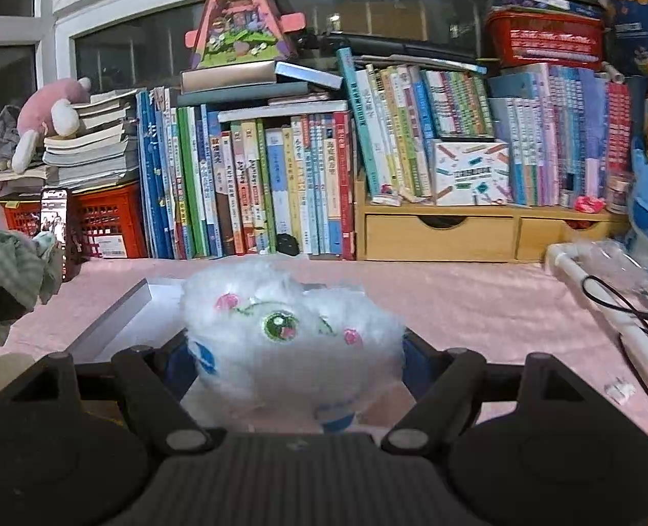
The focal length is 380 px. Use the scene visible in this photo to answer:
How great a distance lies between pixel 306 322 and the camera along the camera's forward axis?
0.114 m

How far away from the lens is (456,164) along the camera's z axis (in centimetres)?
52.1

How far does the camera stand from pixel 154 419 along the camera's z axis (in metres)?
0.061

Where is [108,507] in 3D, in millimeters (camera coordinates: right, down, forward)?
(-28, 34, 38)

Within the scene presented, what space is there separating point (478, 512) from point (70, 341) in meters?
0.485

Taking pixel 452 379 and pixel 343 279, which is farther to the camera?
pixel 343 279

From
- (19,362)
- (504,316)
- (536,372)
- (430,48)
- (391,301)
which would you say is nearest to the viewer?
(536,372)

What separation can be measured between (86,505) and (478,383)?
0.083 m

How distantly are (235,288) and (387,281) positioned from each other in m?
0.418

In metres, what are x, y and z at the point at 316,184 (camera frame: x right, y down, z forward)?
(-0.011, -0.123, 0.594)

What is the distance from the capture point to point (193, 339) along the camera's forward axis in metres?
0.114

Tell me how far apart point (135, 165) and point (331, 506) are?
634 millimetres

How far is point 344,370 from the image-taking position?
115 millimetres

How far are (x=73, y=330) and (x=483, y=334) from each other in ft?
1.627

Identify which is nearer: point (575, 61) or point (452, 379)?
point (452, 379)

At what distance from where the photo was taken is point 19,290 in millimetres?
152

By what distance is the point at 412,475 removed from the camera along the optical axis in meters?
0.050

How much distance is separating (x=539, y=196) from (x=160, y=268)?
61.8 cm

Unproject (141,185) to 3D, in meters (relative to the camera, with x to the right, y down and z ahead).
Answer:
(-0.304, -0.128, 0.578)

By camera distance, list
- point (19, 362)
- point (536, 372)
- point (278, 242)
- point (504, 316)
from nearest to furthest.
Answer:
point (536, 372), point (19, 362), point (504, 316), point (278, 242)

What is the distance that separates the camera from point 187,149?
0.568 metres

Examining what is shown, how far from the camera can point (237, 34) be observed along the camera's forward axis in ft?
1.815

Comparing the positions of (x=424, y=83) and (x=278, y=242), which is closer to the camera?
(x=424, y=83)
